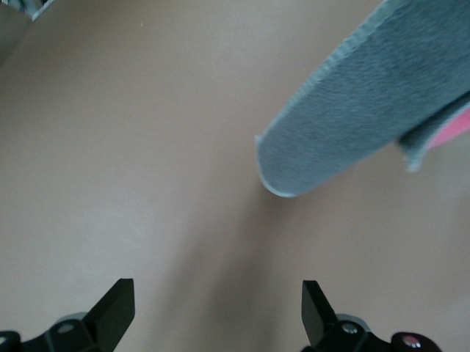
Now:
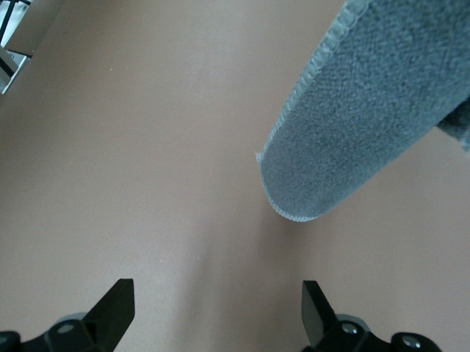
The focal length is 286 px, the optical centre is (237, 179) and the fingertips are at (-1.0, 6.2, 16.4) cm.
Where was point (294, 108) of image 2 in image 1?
[294, 105]
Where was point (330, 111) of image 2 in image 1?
[321, 113]
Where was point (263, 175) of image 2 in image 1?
[259, 155]
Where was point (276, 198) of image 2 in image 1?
[266, 174]
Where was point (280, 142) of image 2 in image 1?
[278, 129]
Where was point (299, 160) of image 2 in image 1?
[291, 146]
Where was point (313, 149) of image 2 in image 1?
[303, 140]
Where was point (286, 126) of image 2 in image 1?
[286, 118]
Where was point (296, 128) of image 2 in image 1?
[293, 121]
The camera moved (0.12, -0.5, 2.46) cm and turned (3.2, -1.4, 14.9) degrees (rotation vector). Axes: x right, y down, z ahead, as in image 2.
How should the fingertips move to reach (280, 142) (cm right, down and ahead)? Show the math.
Same point in image 1: (278, 129)
Lens distortion: small
Corrected for the turn = (278, 129) rotated by (-3.2, 1.4, -14.9) degrees = (273, 135)
Disparity in x = 273 − 280 = -7 px, too small to triangulate
Depth by eye ≈ 18.3 cm
Right of the camera = (x − centre x) × depth / focal length = (280 − 237) × 18.3 / 286 = 2.8 cm
Down from the camera = (y − centre y) × depth / focal length = (142 − 179) × 18.3 / 286 = -2.4 cm
Offset = (right, down, depth) − fingertips = (2.8, -2.4, 18.3) − (-1.0, 6.2, 16.4) = (3.8, -8.6, 1.9) cm
Between the fingers? no
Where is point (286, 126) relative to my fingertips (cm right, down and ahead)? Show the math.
Same point in image 1: (286, 118)
Lens distortion: small
Corrected for the turn = (286, 118) rotated by (-3.2, 1.4, -14.9) degrees = (277, 123)
Disparity in x = 277 − 286 = -9 px, too small to triangulate
Depth by eye ≈ 17.2 cm
Right of the camera = (x − centre x) × depth / focal length = (286 − 237) × 17.2 / 286 = 2.9 cm
Down from the camera = (y − centre y) × depth / focal length = (126 − 179) × 17.2 / 286 = -3.2 cm
Offset = (right, down, depth) − fingertips = (2.9, -3.2, 17.2) − (-1.0, 6.2, 16.4) = (3.9, -9.4, 0.8) cm
Between the fingers? no
